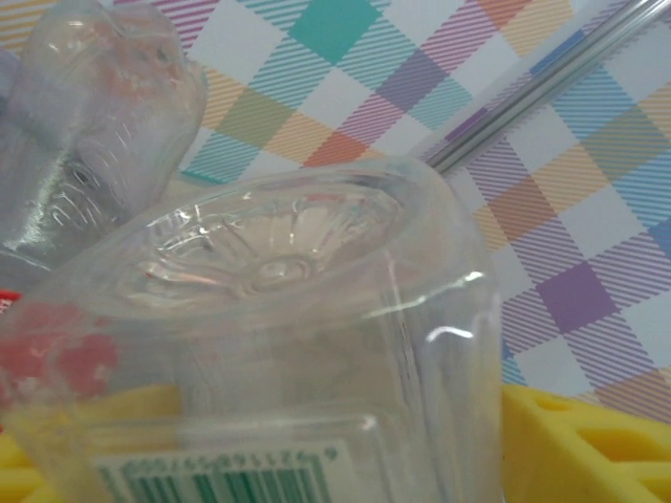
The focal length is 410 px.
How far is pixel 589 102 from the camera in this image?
668mm

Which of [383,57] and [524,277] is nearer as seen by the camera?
[383,57]

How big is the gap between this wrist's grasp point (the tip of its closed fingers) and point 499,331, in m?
0.68

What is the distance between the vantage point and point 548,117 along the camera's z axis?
2.331 feet

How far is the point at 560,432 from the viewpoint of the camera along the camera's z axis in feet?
0.22

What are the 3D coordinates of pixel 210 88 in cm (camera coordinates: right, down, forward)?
(-15.6, -21.5, 53.4)

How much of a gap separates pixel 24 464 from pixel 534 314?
73.6cm

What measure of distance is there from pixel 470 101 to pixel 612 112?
0.22 metres

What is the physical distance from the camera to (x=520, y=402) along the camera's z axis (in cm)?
7.9

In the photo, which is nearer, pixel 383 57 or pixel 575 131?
pixel 383 57

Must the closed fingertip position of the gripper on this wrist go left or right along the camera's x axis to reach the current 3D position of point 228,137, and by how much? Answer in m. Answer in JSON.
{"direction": "left", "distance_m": 0.153}

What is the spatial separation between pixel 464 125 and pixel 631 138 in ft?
0.86

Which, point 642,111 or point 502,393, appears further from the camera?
point 642,111

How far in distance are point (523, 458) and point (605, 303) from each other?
0.67 metres

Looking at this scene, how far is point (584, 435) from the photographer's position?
0.226 feet

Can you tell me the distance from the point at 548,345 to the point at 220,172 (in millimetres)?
603

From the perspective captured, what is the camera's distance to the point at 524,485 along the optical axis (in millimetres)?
75

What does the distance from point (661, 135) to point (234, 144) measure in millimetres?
632

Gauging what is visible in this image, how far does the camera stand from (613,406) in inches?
23.33

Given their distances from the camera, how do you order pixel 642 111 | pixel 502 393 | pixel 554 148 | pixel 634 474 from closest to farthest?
pixel 634 474 < pixel 502 393 < pixel 642 111 < pixel 554 148

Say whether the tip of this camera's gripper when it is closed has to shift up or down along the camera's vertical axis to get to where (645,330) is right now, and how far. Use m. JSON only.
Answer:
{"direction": "down", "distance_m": 0.076}

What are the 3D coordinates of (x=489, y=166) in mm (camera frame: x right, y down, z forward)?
(301, -164, 774)

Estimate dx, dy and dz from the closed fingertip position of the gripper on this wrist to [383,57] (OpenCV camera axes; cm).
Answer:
(7.5, -31.0, 48.2)

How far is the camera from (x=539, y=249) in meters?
0.69

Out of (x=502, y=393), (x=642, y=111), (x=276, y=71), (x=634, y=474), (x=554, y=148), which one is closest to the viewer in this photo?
(x=634, y=474)

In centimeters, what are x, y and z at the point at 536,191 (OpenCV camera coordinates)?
(35.9, -10.7, 71.1)

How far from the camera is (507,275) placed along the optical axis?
2.373 ft
